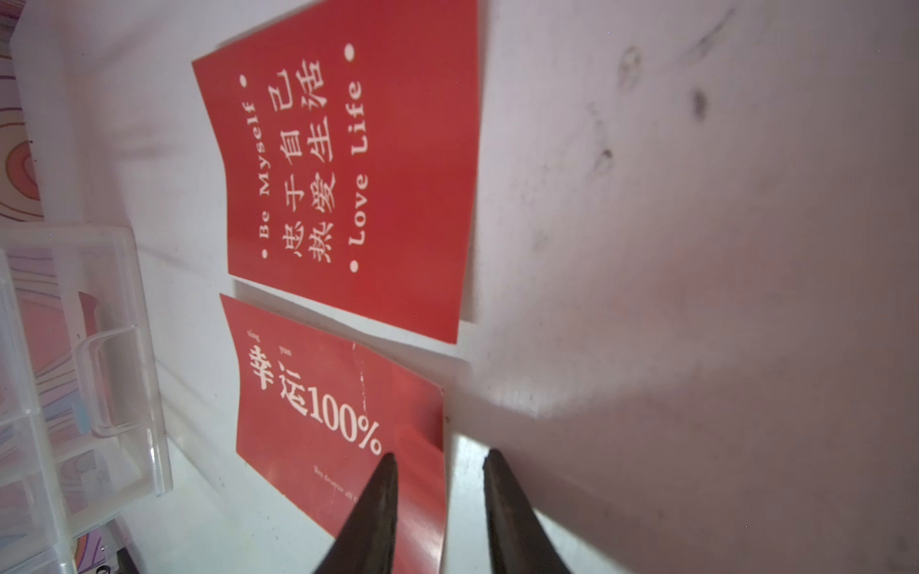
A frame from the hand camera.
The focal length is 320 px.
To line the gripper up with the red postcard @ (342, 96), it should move 3.5 centimeters left and 9.3 centimeters up.
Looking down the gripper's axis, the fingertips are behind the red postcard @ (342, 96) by 6.1 centimeters.
